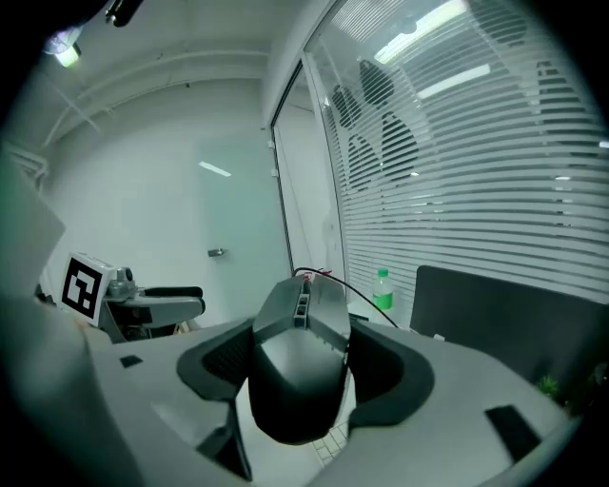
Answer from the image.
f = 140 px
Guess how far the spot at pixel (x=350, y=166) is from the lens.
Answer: 571 mm
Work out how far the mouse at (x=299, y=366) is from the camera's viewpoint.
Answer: 74 mm
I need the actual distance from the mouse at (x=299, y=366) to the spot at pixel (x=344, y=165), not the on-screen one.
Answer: 717 mm
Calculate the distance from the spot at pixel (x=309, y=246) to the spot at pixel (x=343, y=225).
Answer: 1232 mm
